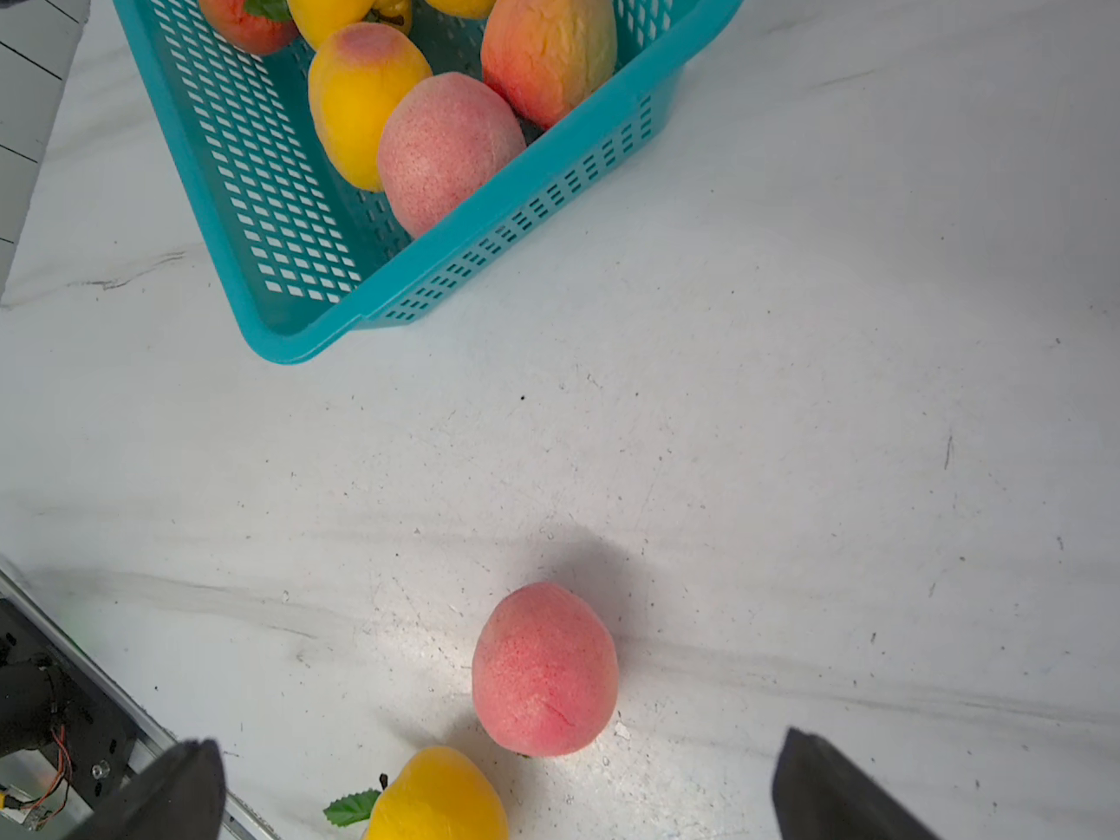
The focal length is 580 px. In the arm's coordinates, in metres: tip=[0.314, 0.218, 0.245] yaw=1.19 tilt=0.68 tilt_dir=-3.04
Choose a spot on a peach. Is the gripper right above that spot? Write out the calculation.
Peach: pixel (546, 660)
Going straight down, the gripper lands at: (649, 602)
Error right in the image ≈ -0.039 m
Error up in the image ≈ -0.019 m
Image right, in the arm's axes = (cos(yaw), sin(yaw)) = (cos(1.19), sin(1.19)) = (0.372, 0.928)
Image up, in the arm's axes = (-sin(yaw), cos(yaw)) = (-0.928, 0.372)
Move = error right × image right + error up × image up = -0.039 × (0.372, 0.928) + (-0.019) × (-0.928, 0.372) = (0.003, -0.043) m
New position = tip + move = (0.314, 0.218) + (0.003, -0.043) = (0.317, 0.175) m
Length of the move = √(0.003² + (-0.043)²) = 0.043 m
Lined up (within 0.02 m)? 0.043 ≥ 0.02, so no
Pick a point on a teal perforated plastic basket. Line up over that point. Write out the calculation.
Teal perforated plastic basket: pixel (321, 266)
Going straight down, the gripper lands at: (649, 602)
Error right in the image ≈ -0.180 m
Error up in the image ≈ 0.179 m
Image right, in the arm's axes = (cos(yaw), sin(yaw)) = (cos(1.19), sin(1.19)) = (0.372, 0.928)
Image up, in the arm's axes = (-sin(yaw), cos(yaw)) = (-0.928, 0.372)
Move = error right × image right + error up × image up = -0.180 × (0.372, 0.928) + 0.179 × (-0.928, 0.372) = (-0.233, -0.100) m
New position = tip + move = (0.314, 0.218) + (-0.233, -0.100) = (0.081, 0.118) m
Length of the move = √((-0.233)² + (-0.100)²) = 0.254 m
Lined up to begin with (within 0.02 m)? 0.254 ≥ 0.02, so no
